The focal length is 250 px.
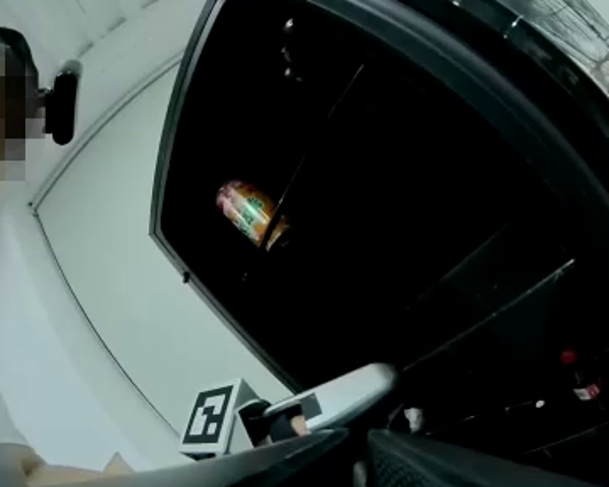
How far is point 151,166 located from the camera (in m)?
1.23

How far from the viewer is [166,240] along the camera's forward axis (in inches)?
14.94

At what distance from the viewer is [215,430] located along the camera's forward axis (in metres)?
0.16

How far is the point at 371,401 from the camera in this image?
15.1cm

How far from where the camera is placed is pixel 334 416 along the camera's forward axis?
0.15 m

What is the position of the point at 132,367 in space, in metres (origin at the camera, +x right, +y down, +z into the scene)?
(-0.794, 0.506, 0.994)

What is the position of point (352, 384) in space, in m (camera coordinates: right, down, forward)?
(0.032, 0.101, 0.163)

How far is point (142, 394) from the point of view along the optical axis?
0.96 m

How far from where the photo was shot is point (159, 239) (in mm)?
387

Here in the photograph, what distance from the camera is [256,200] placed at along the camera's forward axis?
1.179 feet

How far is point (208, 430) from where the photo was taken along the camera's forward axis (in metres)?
0.17

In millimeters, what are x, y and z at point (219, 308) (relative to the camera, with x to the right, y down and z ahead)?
(-119, 85, 344)
